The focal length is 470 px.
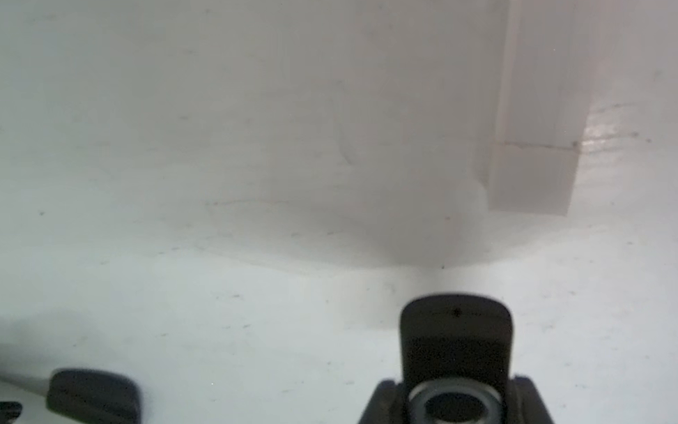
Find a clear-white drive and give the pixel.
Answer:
(551, 48)

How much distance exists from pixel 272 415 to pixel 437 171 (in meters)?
0.097

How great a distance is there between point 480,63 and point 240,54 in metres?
0.047

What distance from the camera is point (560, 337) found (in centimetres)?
12.1

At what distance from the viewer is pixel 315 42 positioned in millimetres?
92

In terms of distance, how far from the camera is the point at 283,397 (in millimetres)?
157

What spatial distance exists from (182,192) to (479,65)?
0.073 metres

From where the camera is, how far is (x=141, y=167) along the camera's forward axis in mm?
119

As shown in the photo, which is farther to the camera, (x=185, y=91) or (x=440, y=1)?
(x=185, y=91)

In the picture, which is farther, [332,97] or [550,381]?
[550,381]

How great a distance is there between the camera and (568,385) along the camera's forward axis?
13.0 centimetres

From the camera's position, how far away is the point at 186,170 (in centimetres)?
11.7

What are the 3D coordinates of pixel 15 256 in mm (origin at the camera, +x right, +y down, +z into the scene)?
(-76, 8, 144)

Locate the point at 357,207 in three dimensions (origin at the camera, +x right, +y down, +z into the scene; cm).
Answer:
(0.5, -0.1, 11.3)

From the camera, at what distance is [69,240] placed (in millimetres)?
137

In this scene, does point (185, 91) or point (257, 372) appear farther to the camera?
point (257, 372)

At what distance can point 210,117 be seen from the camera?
0.107m

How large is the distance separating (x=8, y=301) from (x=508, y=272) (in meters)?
0.132
